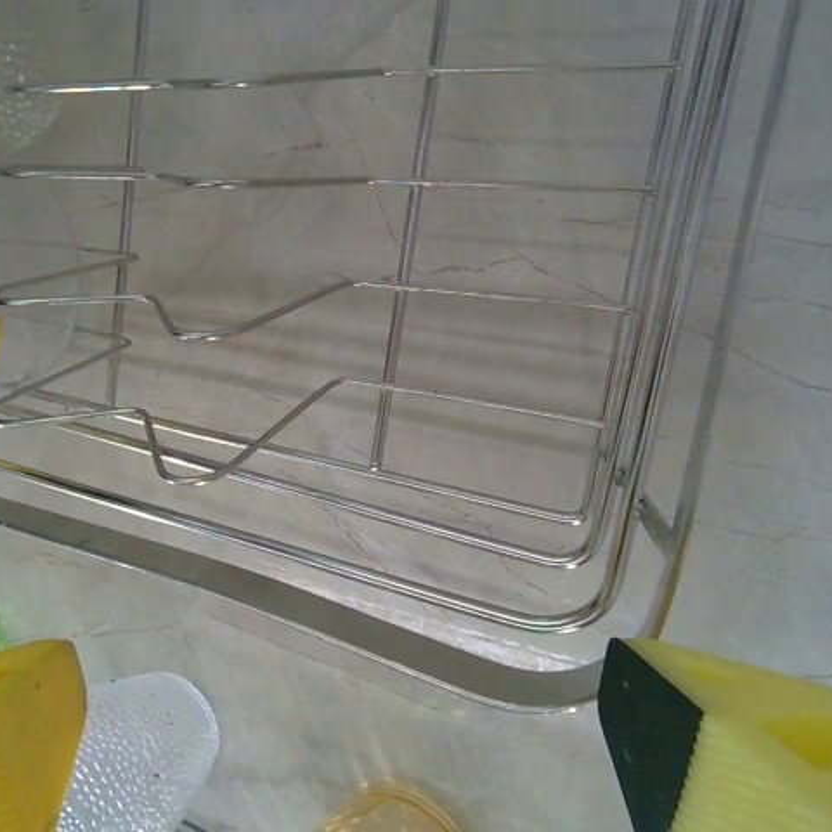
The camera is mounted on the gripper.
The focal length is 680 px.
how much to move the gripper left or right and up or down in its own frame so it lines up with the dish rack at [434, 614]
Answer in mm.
right: 33 millimetres; down: 92 millimetres
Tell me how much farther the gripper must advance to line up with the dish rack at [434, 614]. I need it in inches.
~4.4 inches
